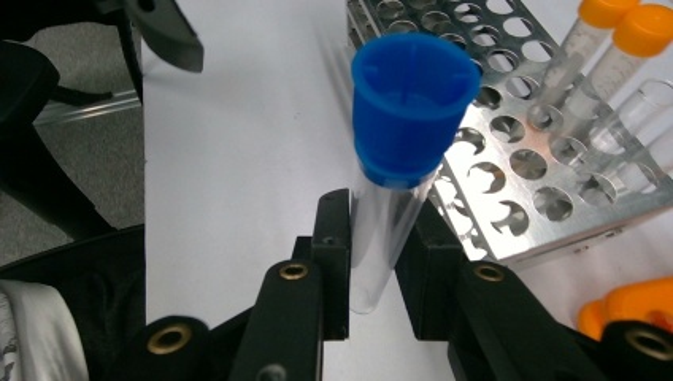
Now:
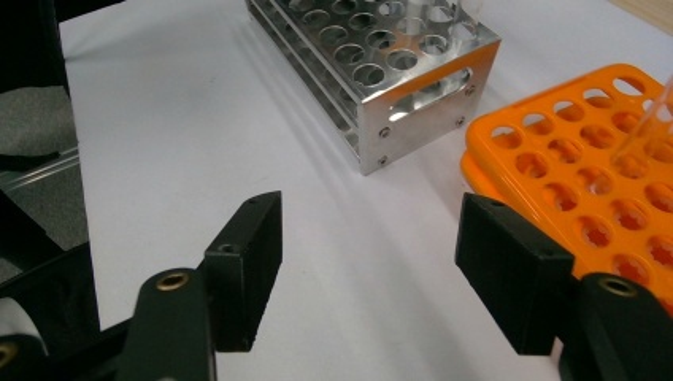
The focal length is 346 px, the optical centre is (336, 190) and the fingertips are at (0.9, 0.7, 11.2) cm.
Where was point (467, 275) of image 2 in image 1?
out of view
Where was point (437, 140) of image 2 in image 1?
[547, 263]
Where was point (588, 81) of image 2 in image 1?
out of view
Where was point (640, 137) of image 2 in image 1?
out of view
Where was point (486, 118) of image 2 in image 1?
[641, 289]
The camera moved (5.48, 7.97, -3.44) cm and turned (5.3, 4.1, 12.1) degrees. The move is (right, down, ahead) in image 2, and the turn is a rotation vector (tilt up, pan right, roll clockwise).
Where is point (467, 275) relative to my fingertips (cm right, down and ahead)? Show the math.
Match in image 1: out of view, so can't triangulate
Estimated depth: about 10.0 cm
Right of the camera = (x - centre x) * depth / focal length = (467 - 336) * 10.0 / 346 = 3.8 cm
Down from the camera = (y - centre y) * depth / focal length = (275 - 190) * 10.0 / 346 = 2.5 cm
From the fingertips = (right, down, depth) - fingertips = (3.8, 2.5, 10.0) - (0.9, 0.7, 11.2) = (2.9, 1.8, -1.2) cm
If I closed now, would that point be between the fingertips? maybe
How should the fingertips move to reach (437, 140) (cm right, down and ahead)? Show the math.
Match in image 1: (547, 263)
Lens distortion: small
With the camera's turn undone = (547, 263) rotated by (-5.3, -4.1, -12.1) degrees = (531, 250)
Shift in y = 250 - 140 = 110 px
Pixels from centre = 250 - 190 = 60 px
Depth = (focal length * move down - pixels from centre * move ahead) / shift = (346 * 7.97 - 60 * (-3.44)) / 110 = (2757.62 - (-206.4)) / 110 = 2964.02 / 110 = 26.9 cm
Right of the camera = (x - centre x) * depth / focal length = (437 - 336) * 26.9 / 346 = 7.9 cm
Down from the camera = (y - centre y) * depth / focal length = (140 - 190) * 26.9 / 346 = -3.9 cm
From the fingertips = (right, down, depth) - fingertips = (7.9, -3.9, 26.9) - (0.9, 0.7, 11.2) = (7.0, -4.6, 15.7) cm
If I closed now, would that point be between the fingertips? no
